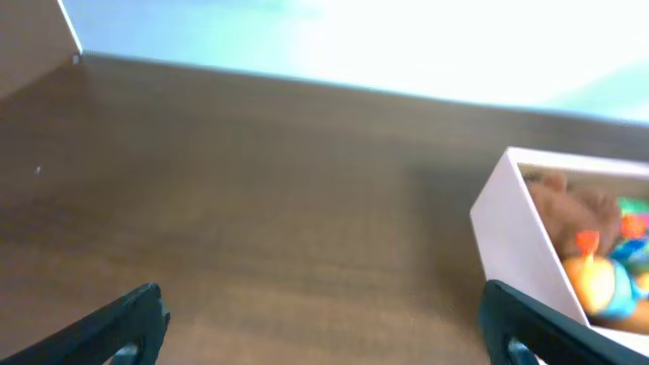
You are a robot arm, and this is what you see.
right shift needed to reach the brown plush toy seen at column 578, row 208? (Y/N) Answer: Y
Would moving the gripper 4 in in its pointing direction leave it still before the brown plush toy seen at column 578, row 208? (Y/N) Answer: Y
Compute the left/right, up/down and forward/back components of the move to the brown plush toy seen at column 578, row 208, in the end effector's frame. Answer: right: 9.4 in, down: 3.3 in, forward: 7.7 in
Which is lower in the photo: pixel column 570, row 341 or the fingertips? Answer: pixel column 570, row 341
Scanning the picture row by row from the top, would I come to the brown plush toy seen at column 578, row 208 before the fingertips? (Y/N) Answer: Y
